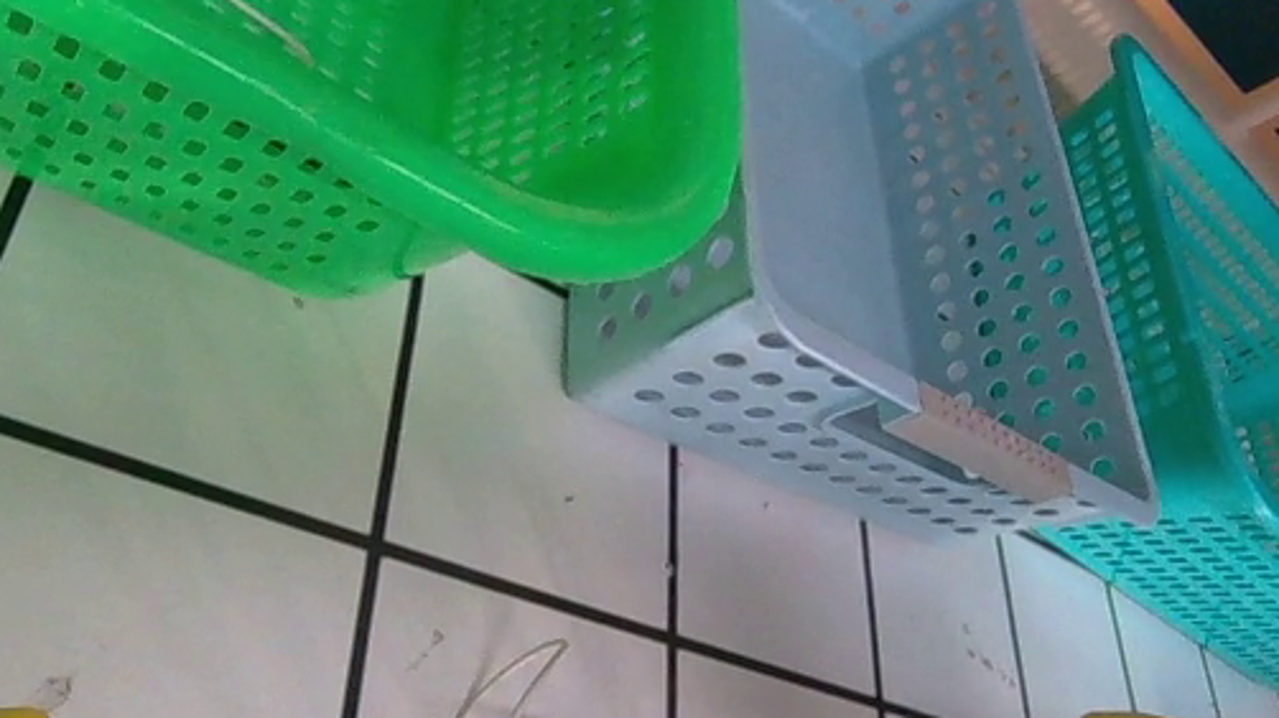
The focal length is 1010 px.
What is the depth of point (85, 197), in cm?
21.7
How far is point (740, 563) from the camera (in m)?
0.33
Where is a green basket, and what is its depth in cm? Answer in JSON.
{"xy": [1239, 327], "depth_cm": 62.3}
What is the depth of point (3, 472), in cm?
19.6
